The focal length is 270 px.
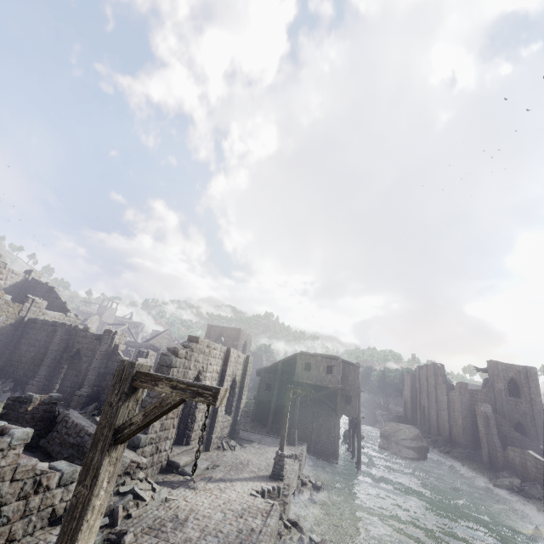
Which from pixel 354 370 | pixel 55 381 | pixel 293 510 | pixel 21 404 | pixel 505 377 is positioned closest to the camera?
pixel 21 404

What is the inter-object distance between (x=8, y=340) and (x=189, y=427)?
66.2 feet

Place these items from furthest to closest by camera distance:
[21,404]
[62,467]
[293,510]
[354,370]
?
[354,370] > [293,510] > [21,404] > [62,467]

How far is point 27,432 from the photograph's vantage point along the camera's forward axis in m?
6.82

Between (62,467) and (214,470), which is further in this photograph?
(214,470)

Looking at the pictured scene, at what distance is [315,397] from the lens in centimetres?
2950

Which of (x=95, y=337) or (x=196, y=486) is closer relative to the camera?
(x=196, y=486)

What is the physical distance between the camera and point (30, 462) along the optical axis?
7266 mm

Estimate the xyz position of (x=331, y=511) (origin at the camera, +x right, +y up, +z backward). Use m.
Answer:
(3.61, -14.62, -16.62)

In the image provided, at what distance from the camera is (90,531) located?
293 centimetres

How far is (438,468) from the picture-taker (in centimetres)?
3353

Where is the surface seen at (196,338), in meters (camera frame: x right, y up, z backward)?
(-4.37, -3.88, -15.81)

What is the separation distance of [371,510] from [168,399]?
22.4m

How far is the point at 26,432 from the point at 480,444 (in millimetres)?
52097

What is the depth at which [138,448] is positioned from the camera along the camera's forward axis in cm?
1132

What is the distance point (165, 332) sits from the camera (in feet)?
157

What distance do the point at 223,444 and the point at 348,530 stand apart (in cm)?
884

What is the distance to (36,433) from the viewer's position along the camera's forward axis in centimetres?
1155

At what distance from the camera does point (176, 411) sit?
46.0 ft

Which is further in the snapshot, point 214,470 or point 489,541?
point 489,541

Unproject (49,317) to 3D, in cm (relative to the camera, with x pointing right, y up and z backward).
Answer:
(-2218, -454, -2714)

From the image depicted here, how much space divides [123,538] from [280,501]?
8492mm

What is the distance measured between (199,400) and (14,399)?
13665 mm
